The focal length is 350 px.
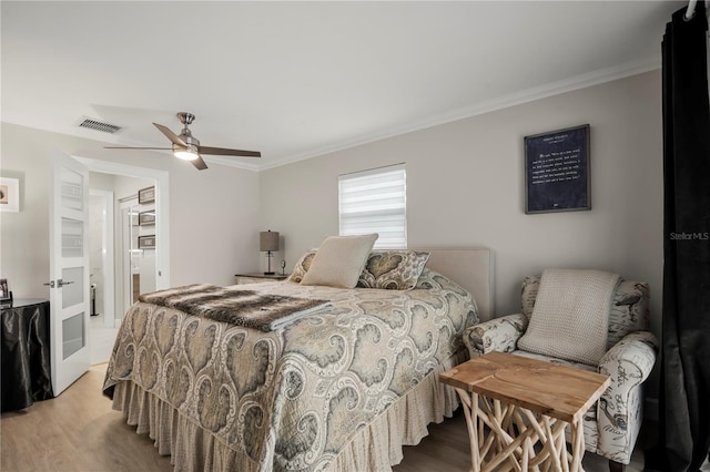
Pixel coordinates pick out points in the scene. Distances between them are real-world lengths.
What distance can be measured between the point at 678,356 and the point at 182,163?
4.73m

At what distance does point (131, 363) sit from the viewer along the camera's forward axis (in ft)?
7.54

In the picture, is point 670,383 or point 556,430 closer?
point 556,430

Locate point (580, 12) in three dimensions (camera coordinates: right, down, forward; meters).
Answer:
(1.19, -1.18, 1.84)

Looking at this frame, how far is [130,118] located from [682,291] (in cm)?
416

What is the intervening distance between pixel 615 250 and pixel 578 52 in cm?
136

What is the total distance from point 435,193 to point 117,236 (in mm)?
5042

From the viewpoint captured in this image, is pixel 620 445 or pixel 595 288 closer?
pixel 620 445

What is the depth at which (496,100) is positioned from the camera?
9.61 feet

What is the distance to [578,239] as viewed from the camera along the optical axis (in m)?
2.60

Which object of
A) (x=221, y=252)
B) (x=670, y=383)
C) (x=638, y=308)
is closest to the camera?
(x=670, y=383)

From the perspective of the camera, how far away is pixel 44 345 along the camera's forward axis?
2.84 m

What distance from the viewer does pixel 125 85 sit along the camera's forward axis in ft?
8.29

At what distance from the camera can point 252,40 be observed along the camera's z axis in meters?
2.02

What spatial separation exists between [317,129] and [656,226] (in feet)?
9.51

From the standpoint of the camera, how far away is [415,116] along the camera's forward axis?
3314mm

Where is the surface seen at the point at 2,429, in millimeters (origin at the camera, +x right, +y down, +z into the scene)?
(-2350, 1292, 2328)

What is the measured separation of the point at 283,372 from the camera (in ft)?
4.42

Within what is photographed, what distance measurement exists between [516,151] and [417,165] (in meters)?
0.93

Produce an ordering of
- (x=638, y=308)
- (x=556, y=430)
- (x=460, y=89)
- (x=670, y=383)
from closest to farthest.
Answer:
1. (x=556, y=430)
2. (x=670, y=383)
3. (x=638, y=308)
4. (x=460, y=89)

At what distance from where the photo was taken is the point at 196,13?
177cm

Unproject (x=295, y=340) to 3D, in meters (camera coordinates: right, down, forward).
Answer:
(-0.25, 0.44, 1.48)

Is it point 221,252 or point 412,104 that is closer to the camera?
point 412,104
